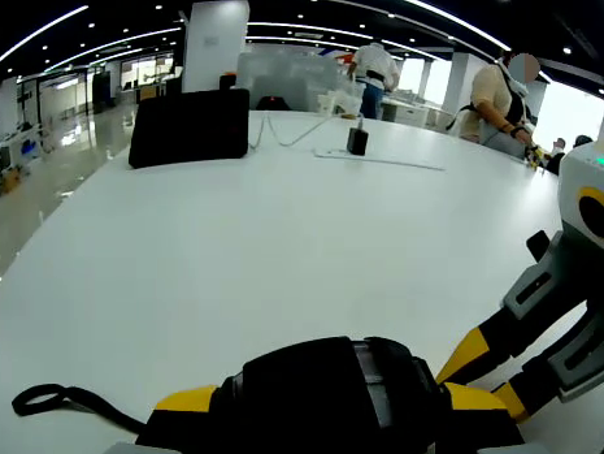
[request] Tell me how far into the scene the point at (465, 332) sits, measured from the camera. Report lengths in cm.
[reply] 18.9 cm
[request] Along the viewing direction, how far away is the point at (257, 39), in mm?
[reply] 5379 mm
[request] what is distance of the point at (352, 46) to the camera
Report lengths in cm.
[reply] 531.7 cm
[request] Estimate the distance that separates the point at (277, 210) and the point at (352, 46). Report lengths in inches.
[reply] 260.1 in
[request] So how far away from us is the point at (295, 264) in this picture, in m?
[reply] 0.252 m
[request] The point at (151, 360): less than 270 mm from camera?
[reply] yes
